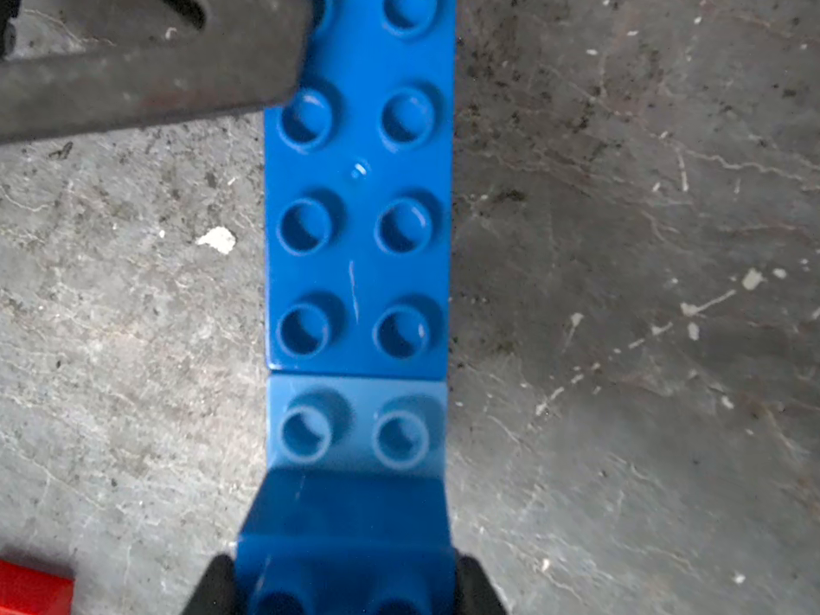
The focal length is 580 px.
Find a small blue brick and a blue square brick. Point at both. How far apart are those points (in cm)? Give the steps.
Small blue brick: pixel (358, 147), depth ~ 9.5 cm
Blue square brick: pixel (346, 550), depth ~ 8.3 cm
Offset in the image plane ~ 5.6 cm
Depth offset = 9.5 - 8.3 = 1.2 cm
Straight-line distance = sqrt(offset in the image plane**2 + depth offset**2) = sqrt(5.6**2 + 1.2**2) = 5.7 cm
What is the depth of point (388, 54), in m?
0.093
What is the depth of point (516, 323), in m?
0.173
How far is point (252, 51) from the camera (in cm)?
8.5
